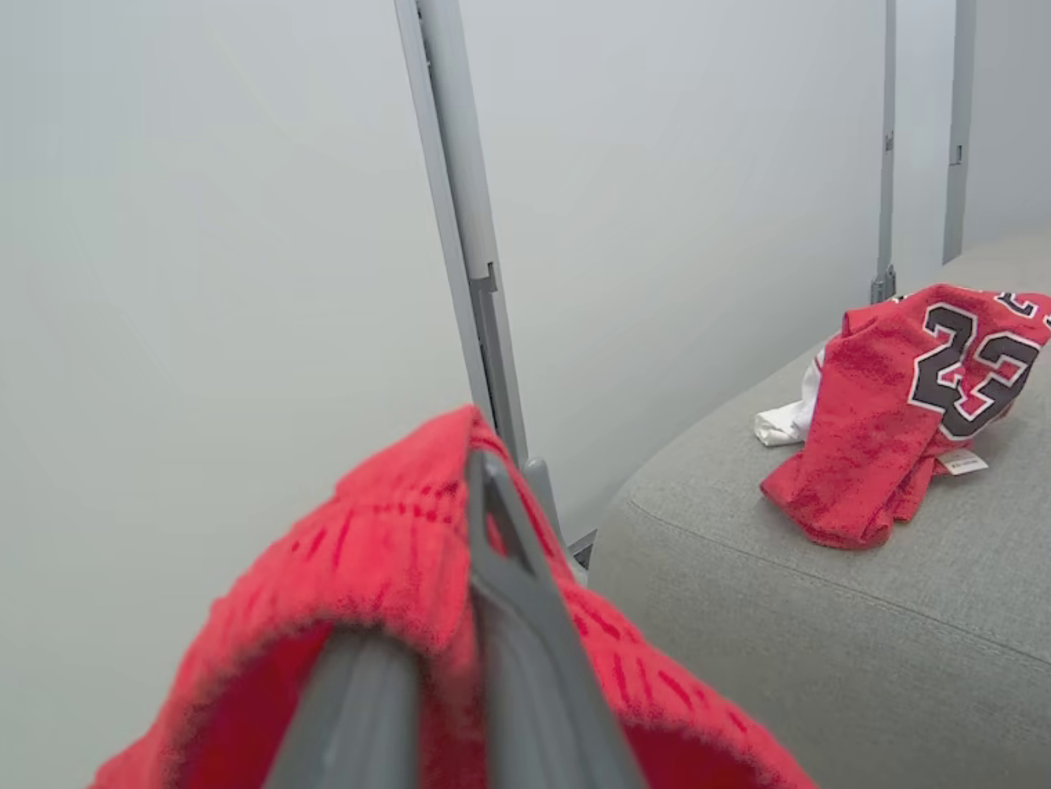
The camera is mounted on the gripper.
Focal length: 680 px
Question: Bucketing x into two bins where bin 0 is the left half, which does the clothing fall in, column 0 or column 1?
Answer: column 1

Question: If the clothing were knocked straight sideways toward the closer of the photo's left and right edges, which edge would it head for, left or right?
Answer: right

